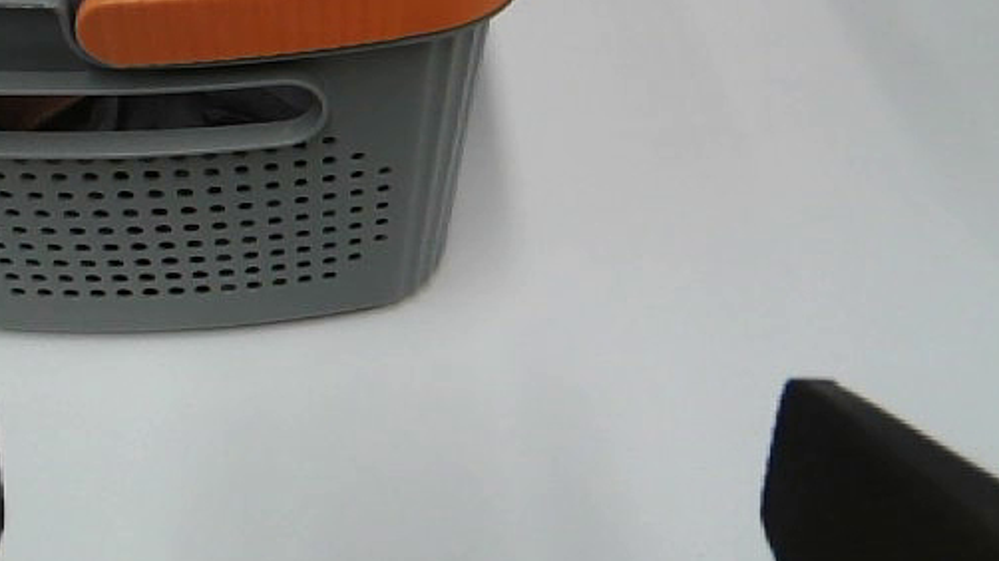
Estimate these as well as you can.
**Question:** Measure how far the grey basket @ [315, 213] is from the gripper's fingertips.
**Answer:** My estimate: 24.8 centimeters.

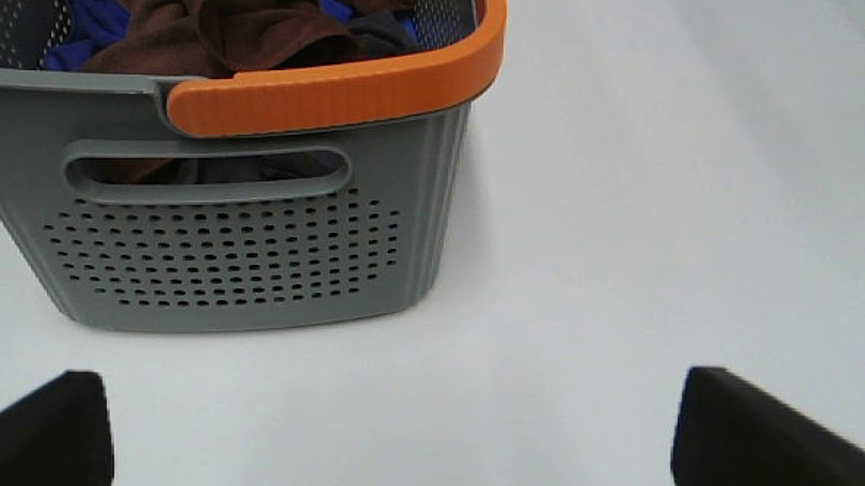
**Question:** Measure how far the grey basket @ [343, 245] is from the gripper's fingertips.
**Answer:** My estimate: 24.8 centimeters.

